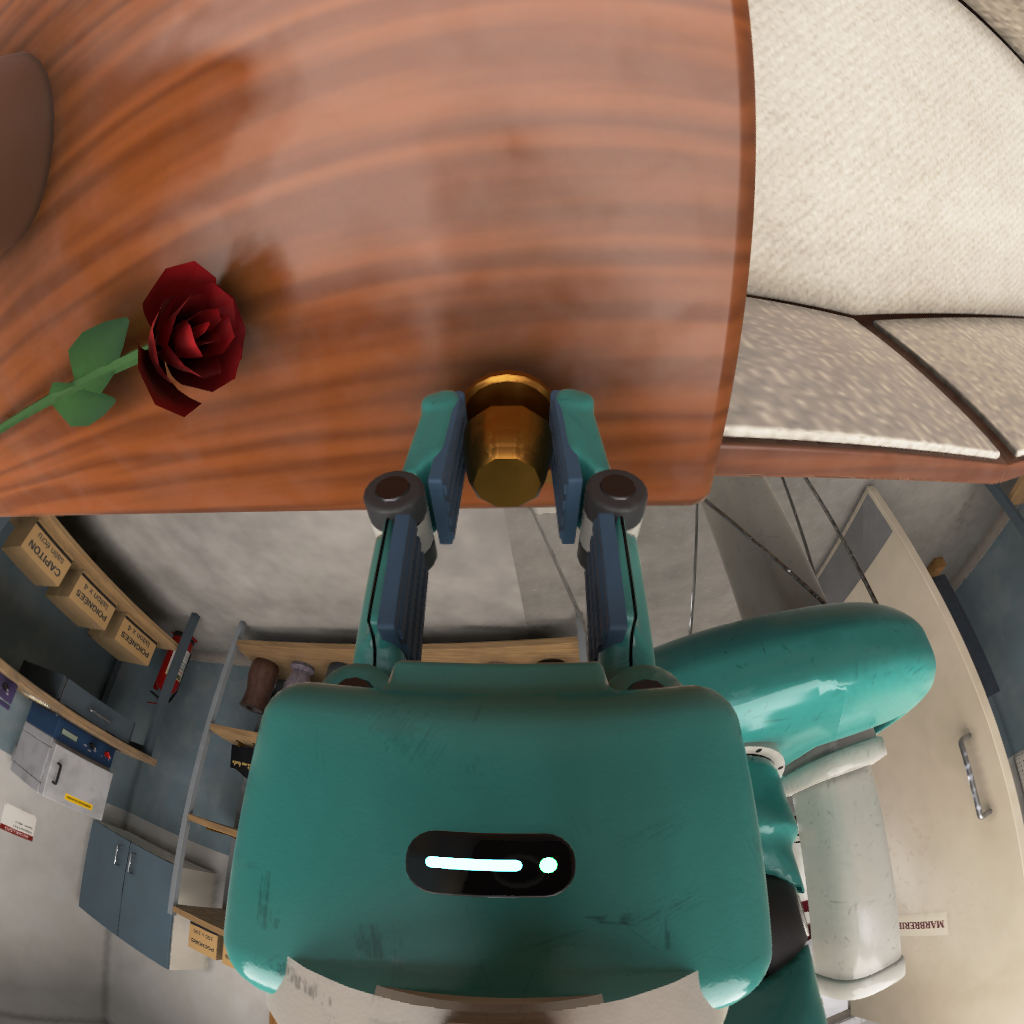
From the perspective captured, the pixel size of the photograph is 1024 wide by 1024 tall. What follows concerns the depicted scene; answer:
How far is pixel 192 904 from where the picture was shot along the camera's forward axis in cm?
107.8

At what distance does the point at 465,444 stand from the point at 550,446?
26mm

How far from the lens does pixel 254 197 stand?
0.103 metres

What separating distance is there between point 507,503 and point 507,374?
0.137ft

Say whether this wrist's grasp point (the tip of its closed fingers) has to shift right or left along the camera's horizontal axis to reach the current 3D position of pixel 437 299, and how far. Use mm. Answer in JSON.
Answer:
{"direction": "left", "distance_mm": 23}

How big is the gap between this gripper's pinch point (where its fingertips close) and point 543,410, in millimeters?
21

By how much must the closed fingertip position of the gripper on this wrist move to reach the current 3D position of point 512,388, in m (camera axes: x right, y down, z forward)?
(0.002, -0.020, 0.004)

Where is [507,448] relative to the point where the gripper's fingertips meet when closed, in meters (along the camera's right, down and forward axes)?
(0.000, 0.002, -0.015)

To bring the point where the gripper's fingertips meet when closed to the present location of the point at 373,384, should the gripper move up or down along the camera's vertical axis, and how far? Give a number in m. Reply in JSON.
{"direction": "up", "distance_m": 0.028}

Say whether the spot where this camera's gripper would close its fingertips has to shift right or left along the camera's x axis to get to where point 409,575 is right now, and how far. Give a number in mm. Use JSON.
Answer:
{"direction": "left", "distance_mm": 20}

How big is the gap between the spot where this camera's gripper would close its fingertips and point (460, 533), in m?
1.334

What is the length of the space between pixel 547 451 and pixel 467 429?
2.5 centimetres

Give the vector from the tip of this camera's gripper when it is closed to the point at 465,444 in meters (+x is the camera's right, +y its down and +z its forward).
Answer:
(-0.013, -0.001, -0.002)

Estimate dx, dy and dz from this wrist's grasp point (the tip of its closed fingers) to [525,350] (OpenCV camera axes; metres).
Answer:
(0.006, -0.037, 0.014)

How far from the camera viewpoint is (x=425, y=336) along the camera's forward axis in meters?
0.144

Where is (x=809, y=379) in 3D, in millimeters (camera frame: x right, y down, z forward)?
(207, -92, 253)

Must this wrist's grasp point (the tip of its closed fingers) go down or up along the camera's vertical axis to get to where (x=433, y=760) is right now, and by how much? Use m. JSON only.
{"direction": "down", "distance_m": 0.050}

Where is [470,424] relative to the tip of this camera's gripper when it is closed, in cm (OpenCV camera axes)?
(-1.1, -0.7, -0.4)

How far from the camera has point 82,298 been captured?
11.3 centimetres

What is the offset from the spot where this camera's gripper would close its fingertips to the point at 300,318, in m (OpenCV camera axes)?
(-0.074, -0.049, 0.002)
